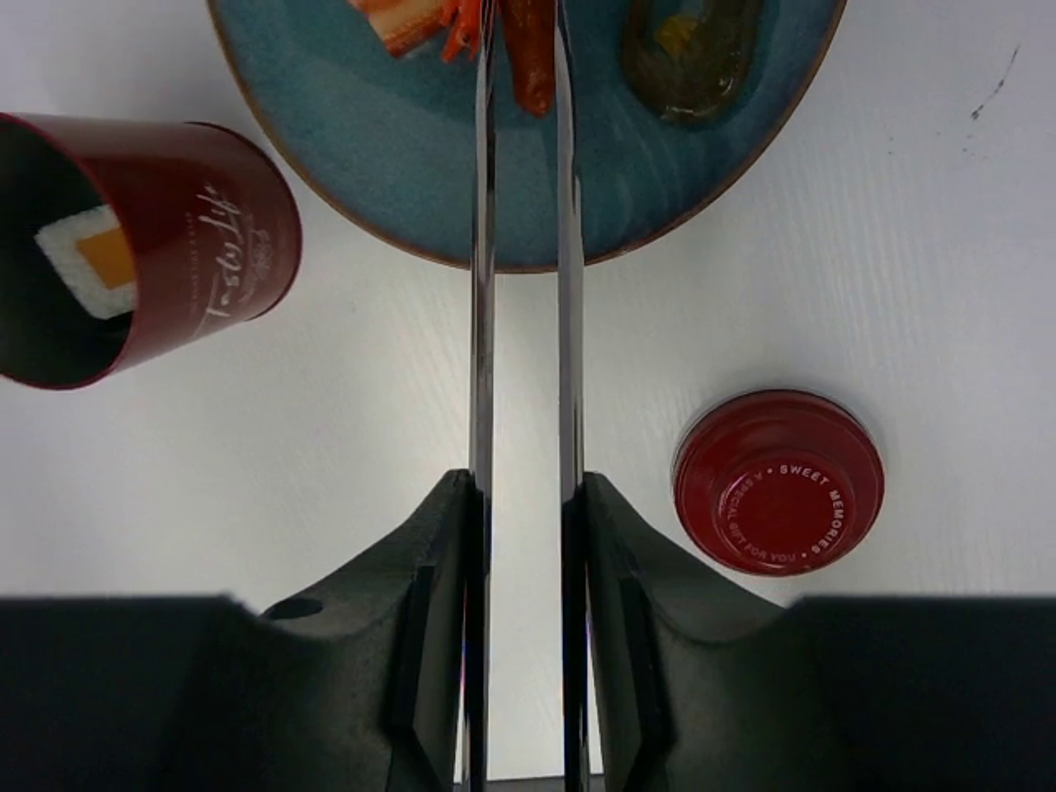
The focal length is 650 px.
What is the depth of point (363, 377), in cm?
29.7
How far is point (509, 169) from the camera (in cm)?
24.1
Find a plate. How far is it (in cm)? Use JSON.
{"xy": [662, 164], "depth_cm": 22.6}
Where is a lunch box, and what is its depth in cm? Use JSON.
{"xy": [149, 231], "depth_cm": 19.3}
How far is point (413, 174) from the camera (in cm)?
24.3
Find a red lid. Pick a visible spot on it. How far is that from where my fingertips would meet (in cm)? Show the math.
Where the fingertips would meet: pixel (527, 487), depth ≈ 14.9 cm
Red lid: pixel (777, 482), depth ≈ 25.3 cm
Ahead = object depth − fingertip depth = 25.3 − 14.9 = 10.4 cm
Right of the fingertips ≈ 9.7 cm
Down from the fingertips ≈ 1.2 cm
Straight-line distance = √(ahead² + right² + down²) = √(10.4² + 9.7² + 1.2²) = 14.3 cm
